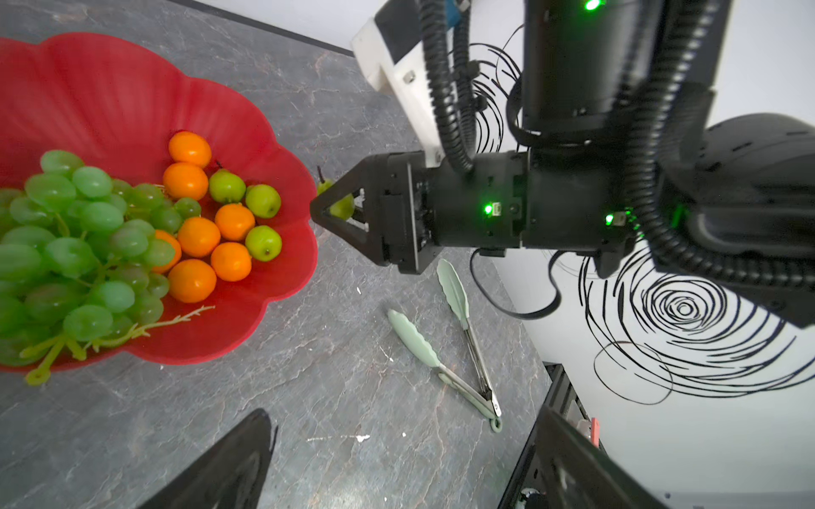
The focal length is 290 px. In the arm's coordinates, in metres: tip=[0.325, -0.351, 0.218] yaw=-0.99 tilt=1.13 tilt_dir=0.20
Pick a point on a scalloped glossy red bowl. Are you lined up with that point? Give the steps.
Scalloped glossy red bowl: pixel (94, 98)
Spot straight below the gripper: (242, 434)
Gap right in the image ≈ -0.173 m
Gap up in the image ≈ 0.220 m
Image right, in the arm's axes = (cos(yaw), sin(yaw)) = (cos(-0.99), sin(-0.99)) = (0.549, -0.836)
Image up, in the arm's axes = (-sin(yaw), cos(yaw)) = (0.836, 0.549)
Move = gap right × image right + gap up × image up = -0.173 × (0.549, -0.836) + 0.220 × (0.836, 0.549) = (0.089, 0.265) m
Goal = tip + move = (0.325, -0.351) + (0.089, 0.265) = (0.414, -0.086) m
Length of the move = √(0.089² + 0.265²) = 0.280 m
Lined up (within 0.02 m)? 0.280 ≥ 0.02, so no
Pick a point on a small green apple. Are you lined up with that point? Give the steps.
Small green apple: pixel (227, 188)
Spot straight below the gripper: (242, 434)
Gap right in the image ≈ -0.069 m
Gap up in the image ≈ 0.188 m
Image right, in the arm's axes = (cos(yaw), sin(yaw)) = (cos(-0.99), sin(-0.99)) = (0.549, -0.836)
Image up, in the arm's axes = (-sin(yaw), cos(yaw)) = (0.836, 0.549)
Move = gap right × image right + gap up × image up = -0.069 × (0.549, -0.836) + 0.188 × (0.836, 0.549) = (0.119, 0.161) m
Goal = tip + move = (0.325, -0.351) + (0.119, 0.161) = (0.444, -0.190) m
Length of the move = √(0.119² + 0.161²) = 0.200 m
Lined up (within 0.02 m)? 0.200 ≥ 0.02, so no
